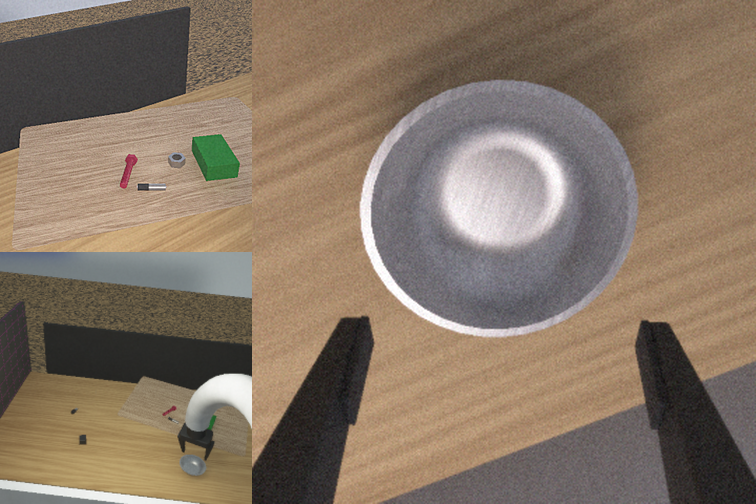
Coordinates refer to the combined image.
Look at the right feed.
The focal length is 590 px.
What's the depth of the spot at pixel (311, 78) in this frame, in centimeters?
18.3 cm.

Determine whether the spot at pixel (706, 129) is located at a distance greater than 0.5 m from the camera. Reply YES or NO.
NO.

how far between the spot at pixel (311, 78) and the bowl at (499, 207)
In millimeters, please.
72 mm.

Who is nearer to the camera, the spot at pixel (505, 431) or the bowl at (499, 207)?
The bowl at (499, 207).

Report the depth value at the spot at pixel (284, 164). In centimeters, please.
19.5 cm.

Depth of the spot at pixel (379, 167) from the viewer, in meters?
0.170 m.

